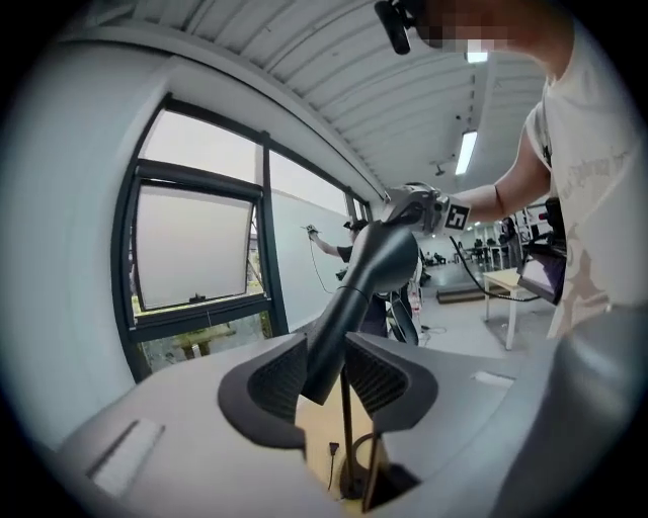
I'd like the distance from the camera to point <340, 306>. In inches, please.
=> 6.4 inches
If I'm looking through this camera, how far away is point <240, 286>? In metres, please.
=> 1.061 metres
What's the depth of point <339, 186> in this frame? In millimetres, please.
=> 2403 millimetres
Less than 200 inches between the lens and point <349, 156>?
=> yes
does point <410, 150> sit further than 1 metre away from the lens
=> yes
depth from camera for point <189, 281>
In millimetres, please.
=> 773 millimetres
